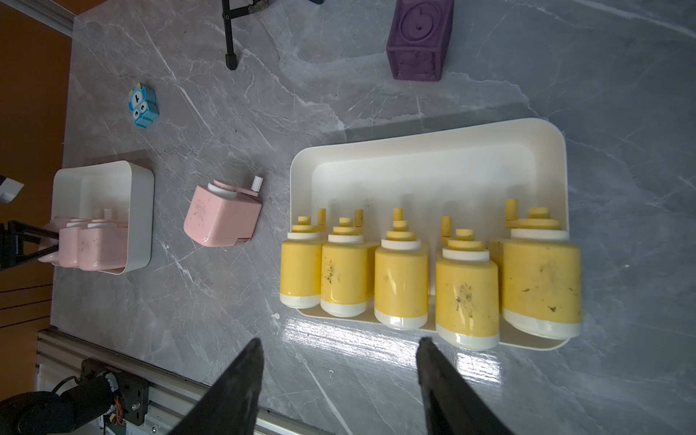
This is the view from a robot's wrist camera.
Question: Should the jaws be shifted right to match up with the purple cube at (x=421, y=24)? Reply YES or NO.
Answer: YES

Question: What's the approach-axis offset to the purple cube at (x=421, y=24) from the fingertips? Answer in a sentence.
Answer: In the gripper's forward direction, the gap from the tips to the purple cube at (x=421, y=24) measures 0.231 meters.

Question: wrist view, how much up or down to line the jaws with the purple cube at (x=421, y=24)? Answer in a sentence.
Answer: Looking through the wrist camera, the vertical separation between the gripper's forward line and the purple cube at (x=421, y=24) is 0.135 meters up.

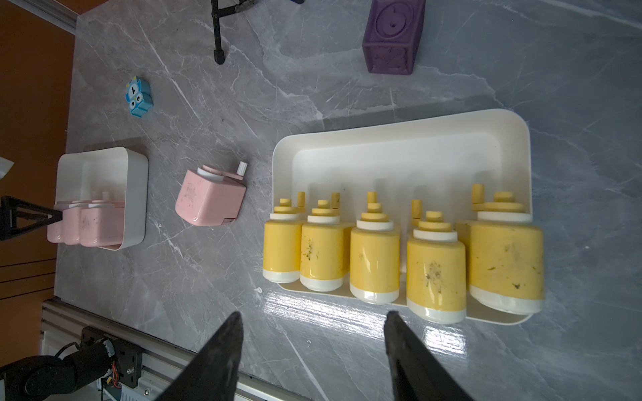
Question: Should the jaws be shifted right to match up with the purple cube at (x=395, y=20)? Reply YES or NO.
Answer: YES

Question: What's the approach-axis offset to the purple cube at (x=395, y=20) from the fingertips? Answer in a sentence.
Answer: In the gripper's forward direction, the gap from the tips to the purple cube at (x=395, y=20) measures 0.231 meters.

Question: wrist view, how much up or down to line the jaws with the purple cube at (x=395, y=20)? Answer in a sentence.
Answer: Looking through the wrist camera, the vertical separation between the gripper's forward line and the purple cube at (x=395, y=20) is 0.137 meters up.

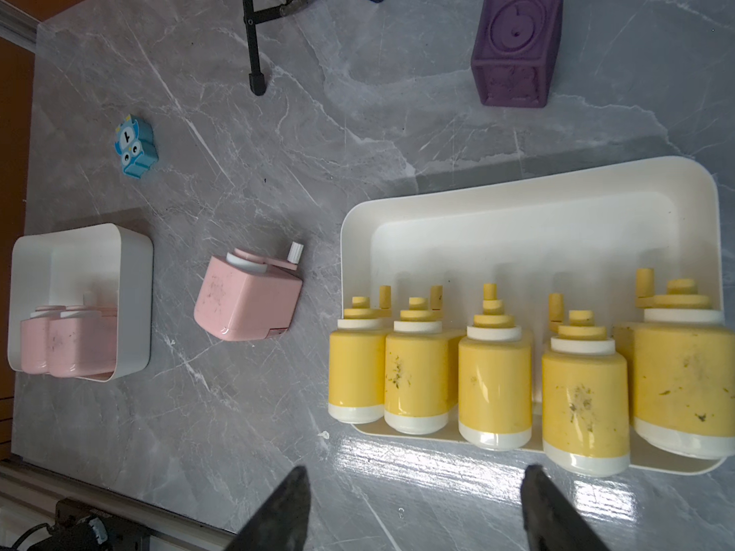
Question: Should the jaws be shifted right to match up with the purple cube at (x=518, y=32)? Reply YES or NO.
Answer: YES

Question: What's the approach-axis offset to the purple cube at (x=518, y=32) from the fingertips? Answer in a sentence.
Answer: In the gripper's forward direction, the gap from the tips to the purple cube at (x=518, y=32) measures 0.231 meters.

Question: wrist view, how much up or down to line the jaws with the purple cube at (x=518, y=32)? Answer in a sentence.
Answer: Looking through the wrist camera, the vertical separation between the gripper's forward line and the purple cube at (x=518, y=32) is 0.136 meters up.

